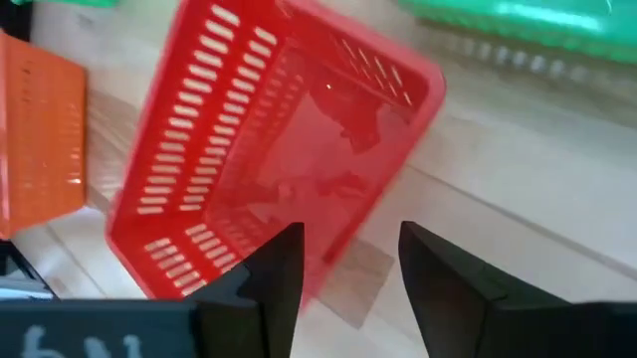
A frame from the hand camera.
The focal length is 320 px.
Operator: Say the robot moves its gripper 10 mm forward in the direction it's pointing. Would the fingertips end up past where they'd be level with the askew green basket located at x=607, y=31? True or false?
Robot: False.
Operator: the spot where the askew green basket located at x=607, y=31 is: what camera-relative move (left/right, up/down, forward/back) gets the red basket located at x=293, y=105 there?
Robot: Right: 112 mm / up: 7 mm / back: 77 mm.
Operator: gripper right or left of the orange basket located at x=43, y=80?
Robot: Right.
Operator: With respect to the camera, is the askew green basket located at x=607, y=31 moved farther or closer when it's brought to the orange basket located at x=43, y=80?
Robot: Farther.
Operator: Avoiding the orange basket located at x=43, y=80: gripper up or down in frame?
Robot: Down.
